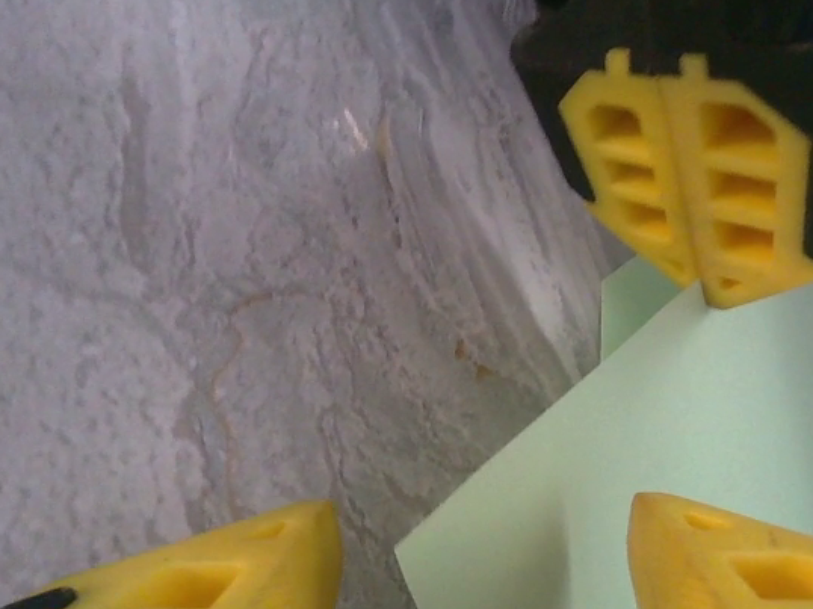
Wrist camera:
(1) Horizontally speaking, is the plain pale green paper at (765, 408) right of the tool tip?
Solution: yep
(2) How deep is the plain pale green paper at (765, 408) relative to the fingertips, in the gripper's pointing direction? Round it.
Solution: roughly 0.05 m
